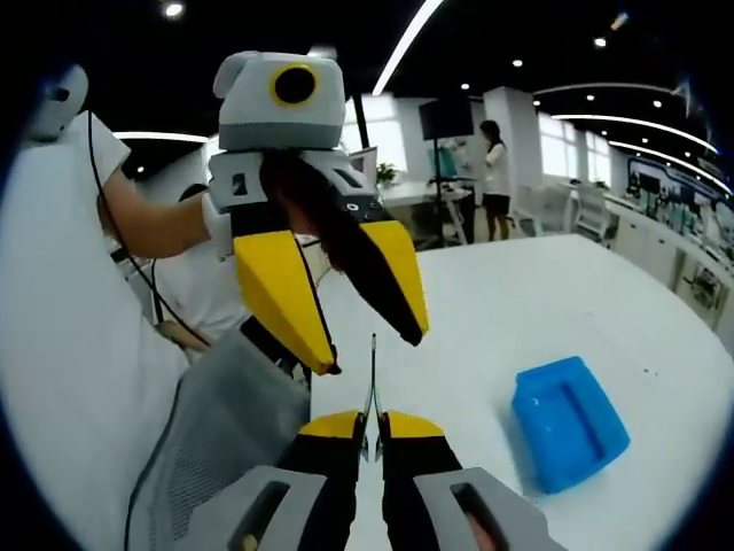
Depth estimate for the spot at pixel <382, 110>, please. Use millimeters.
3425

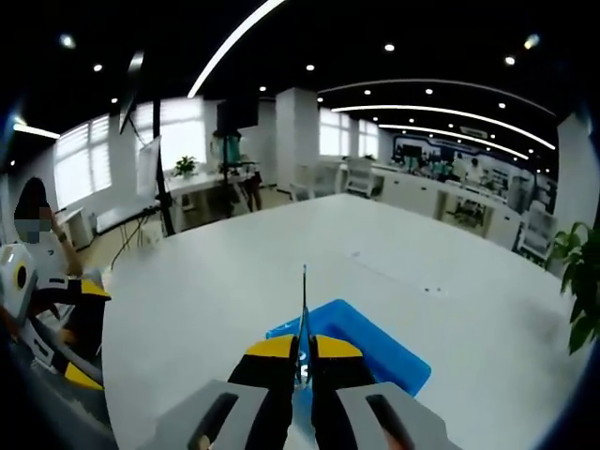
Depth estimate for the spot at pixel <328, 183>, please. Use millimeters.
2519

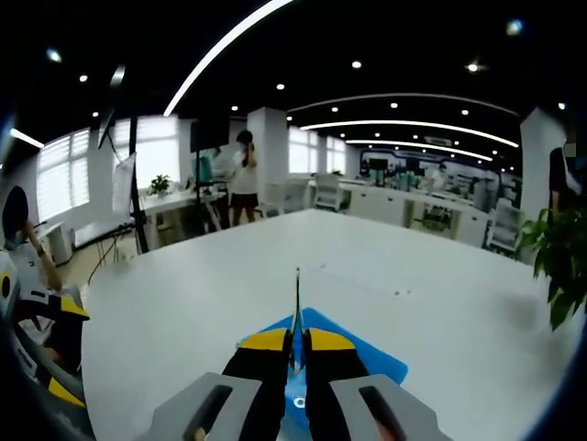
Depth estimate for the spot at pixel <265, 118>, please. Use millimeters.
3527

